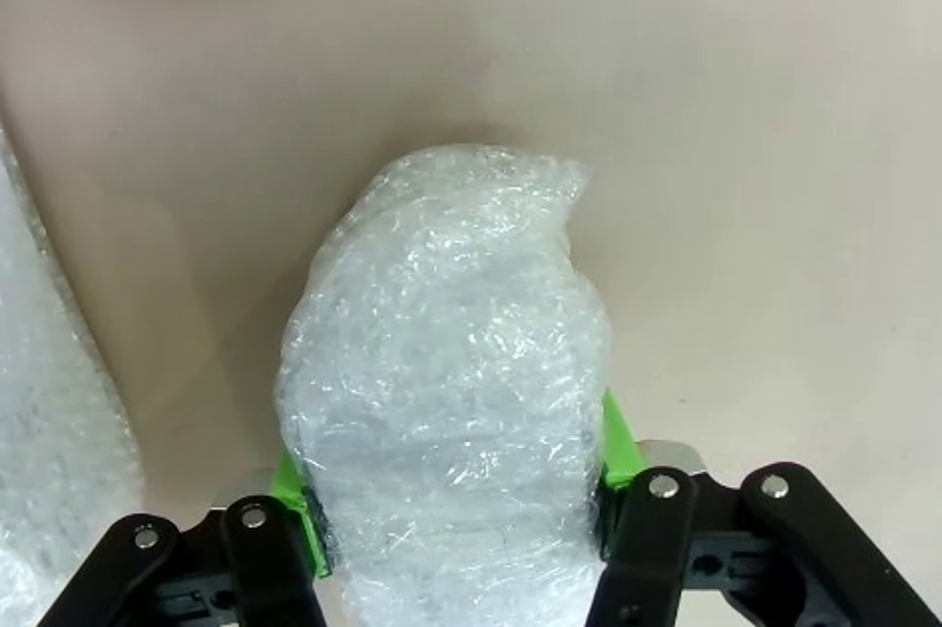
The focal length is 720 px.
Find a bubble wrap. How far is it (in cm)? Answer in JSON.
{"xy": [443, 379], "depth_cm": 10.6}
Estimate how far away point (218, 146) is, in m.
0.17
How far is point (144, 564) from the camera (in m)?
0.09
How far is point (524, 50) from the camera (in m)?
0.17
